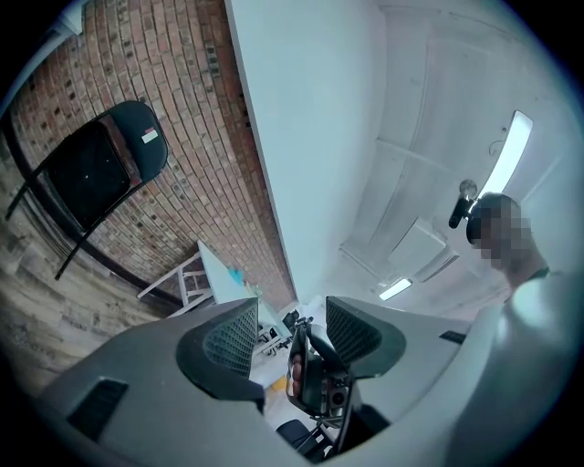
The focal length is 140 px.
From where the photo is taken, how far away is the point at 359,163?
1.509 meters

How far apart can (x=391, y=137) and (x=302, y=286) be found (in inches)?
119.93

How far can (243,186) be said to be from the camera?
3.203ft

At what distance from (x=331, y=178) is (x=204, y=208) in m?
1.189

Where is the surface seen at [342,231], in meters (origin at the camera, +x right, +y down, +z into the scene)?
(0.971, 0.018, 2.437)

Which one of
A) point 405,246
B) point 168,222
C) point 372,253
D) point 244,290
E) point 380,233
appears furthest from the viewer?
point 372,253

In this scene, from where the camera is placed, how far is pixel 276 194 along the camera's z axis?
104.4cm

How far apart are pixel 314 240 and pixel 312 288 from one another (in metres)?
2.381

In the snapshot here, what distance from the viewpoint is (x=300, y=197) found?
1.229 meters

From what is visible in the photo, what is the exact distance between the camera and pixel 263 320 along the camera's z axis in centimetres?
133.4

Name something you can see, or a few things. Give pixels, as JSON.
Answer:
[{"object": "chair", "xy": [92, 170]}]

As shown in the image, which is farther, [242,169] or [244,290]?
[244,290]

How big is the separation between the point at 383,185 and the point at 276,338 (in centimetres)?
273.9

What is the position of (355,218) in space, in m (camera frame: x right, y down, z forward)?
(1.268, -0.227, 2.511)

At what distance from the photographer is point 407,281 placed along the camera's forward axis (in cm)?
183.5

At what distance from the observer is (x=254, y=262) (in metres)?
1.579

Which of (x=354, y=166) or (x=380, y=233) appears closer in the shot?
(x=354, y=166)

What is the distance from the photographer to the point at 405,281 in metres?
1.863
